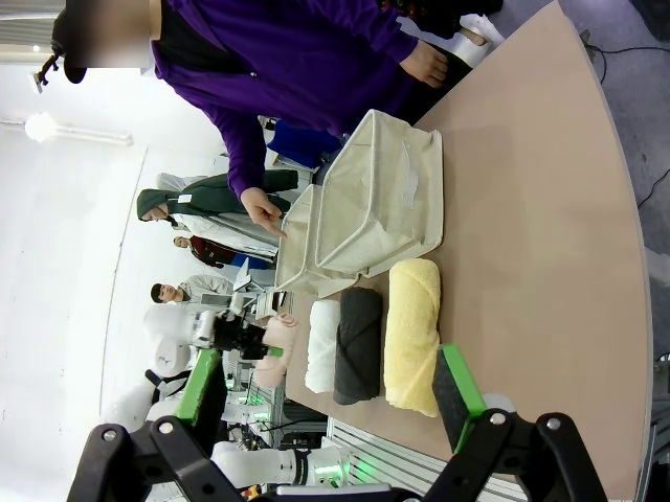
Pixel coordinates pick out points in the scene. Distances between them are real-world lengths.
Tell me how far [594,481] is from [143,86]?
5619mm

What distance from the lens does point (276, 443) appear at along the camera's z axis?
198.3 centimetres

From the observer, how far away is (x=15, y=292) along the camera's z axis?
4.10m

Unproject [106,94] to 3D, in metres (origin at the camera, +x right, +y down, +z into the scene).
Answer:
(-3.316, -2.365, 4.406)

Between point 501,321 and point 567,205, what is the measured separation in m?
0.16

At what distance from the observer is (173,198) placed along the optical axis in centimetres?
218.0

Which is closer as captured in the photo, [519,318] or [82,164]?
[519,318]

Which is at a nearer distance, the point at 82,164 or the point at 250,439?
the point at 250,439

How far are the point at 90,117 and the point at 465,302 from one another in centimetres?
637.5

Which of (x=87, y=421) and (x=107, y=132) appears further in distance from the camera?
(x=107, y=132)

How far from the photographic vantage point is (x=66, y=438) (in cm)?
380.8

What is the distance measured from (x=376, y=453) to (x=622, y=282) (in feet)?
2.66

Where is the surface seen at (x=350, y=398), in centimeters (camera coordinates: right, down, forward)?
(2.4, 25.0, 64.6)

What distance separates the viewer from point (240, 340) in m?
0.89

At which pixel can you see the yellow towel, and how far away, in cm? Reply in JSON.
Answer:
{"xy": [410, 334], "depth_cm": 51.0}

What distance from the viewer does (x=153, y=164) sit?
597.3cm

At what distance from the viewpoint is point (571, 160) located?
1.183 ft

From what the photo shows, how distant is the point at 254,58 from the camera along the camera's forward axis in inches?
26.75
